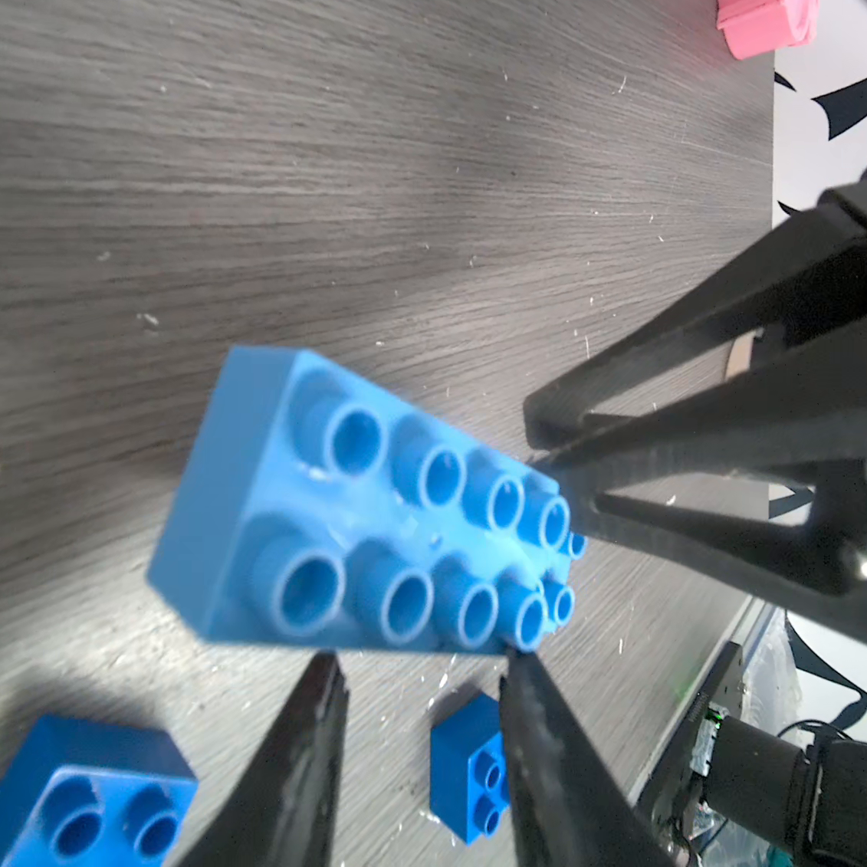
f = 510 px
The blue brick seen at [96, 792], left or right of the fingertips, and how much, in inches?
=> left 2.4 inches
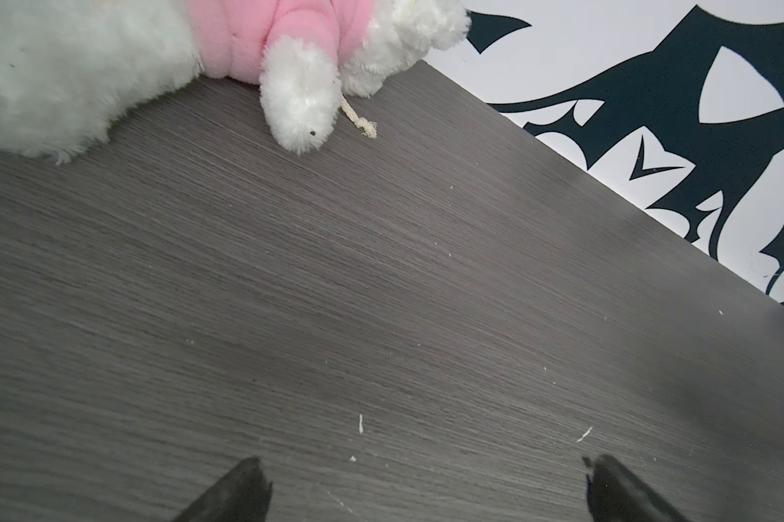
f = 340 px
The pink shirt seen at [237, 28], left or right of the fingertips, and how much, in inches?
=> left 4.3 inches
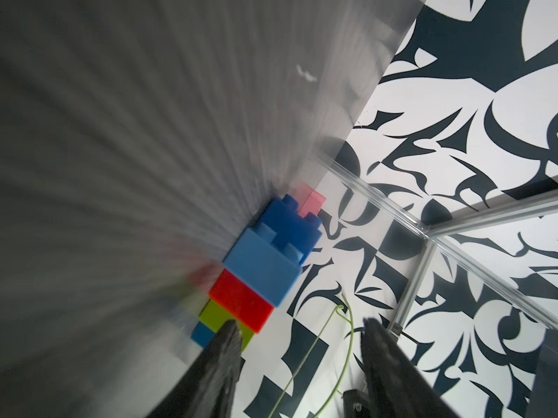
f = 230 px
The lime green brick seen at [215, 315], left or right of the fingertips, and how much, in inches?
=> left 1.7 inches
